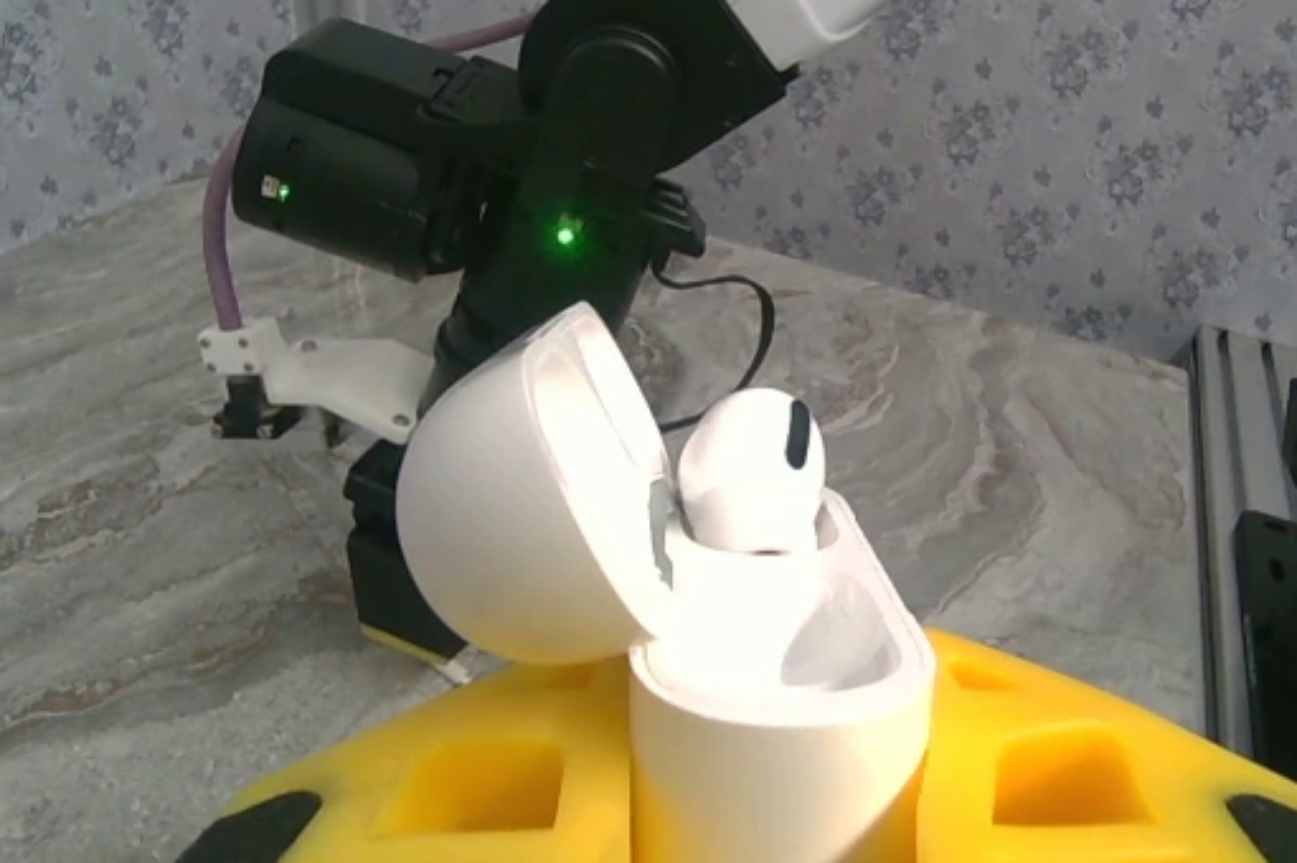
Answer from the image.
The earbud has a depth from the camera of 9.3 cm.
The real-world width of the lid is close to 2.1 cm.
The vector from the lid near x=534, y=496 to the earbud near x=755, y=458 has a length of 3.6 cm.
